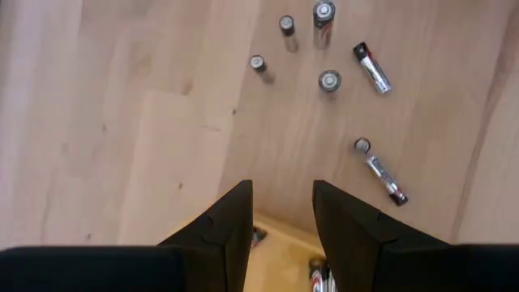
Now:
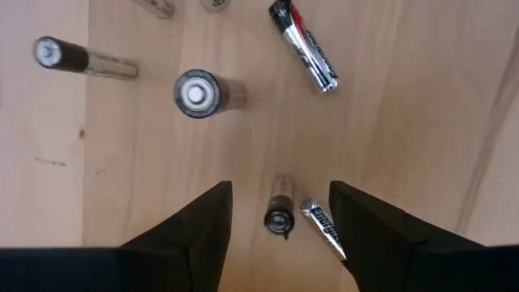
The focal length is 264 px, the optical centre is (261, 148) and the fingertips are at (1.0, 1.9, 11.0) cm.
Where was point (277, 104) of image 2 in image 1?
[354, 100]
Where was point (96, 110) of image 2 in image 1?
[245, 99]
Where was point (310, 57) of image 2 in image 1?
[376, 74]
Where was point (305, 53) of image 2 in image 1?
[373, 72]
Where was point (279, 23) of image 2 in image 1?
[358, 56]
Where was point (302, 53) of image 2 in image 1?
[371, 72]
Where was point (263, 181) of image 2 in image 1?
[342, 145]
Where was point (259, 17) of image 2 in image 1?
[347, 53]
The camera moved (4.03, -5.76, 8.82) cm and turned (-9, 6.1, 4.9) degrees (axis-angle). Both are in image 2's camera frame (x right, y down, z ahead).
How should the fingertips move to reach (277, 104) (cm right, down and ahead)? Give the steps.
In image 1: (354, 100)
Lens distortion: small
With the camera's turn undone = (354, 100) rotated by (9, -6.1, -4.9) degrees = (321, 51)
Parallax in y = 51 - 104 = -53 px
Pixels from centre = 51 - 148 = -97 px
Depth = (focal length * move down - pixels from centre * move ahead) / parallax = (264 * (-5.76) - (-97) * 8.82) / (-53) = (-1520.64 - (-855.54)) / (-53) = -665.1 / (-53) = 12.5 cm
Right of the camera = (x - centre x) * depth / focal length = (277 - 261) * 12.5 / 264 = 0.8 cm
Down from the camera = (y - centre y) * depth / focal length = (104 - 148) * 12.5 / 264 = -2.1 cm
Offset = (right, down, depth) - fingertips = (0.8, -2.1, 12.5) - (1.0, 1.9, 11.0) = (-0.2, -4.0, 1.5) cm
Between the fingers? no
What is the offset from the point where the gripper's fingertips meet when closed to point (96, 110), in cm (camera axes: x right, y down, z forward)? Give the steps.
In image 1: (245, 99)
Lens distortion: small
With the camera's turn undone = (245, 99) rotated by (9, -6.1, -4.9) degrees = (209, 56)
Parallax in x = 209 - 96 = 113 px
Pixels from centre = 209 - 261 = -52 px
Depth = (focal length * move right - pixels from centre * move ahead) / parallax = (264 * 4.03 - (-52) * 8.82) / 113 = (1063.92 - (-458.64)) / 113 = 1522.56 / 113 = 13.5 cm
Right of the camera ~ -8.6 cm
Down from the camera ~ -2.0 cm
Offset = (right, down, depth) - fingertips = (-8.6, -2.0, 13.5) - (1.0, 1.9, 11.0) = (-9.6, -3.9, 2.5) cm
Between the fingers? no
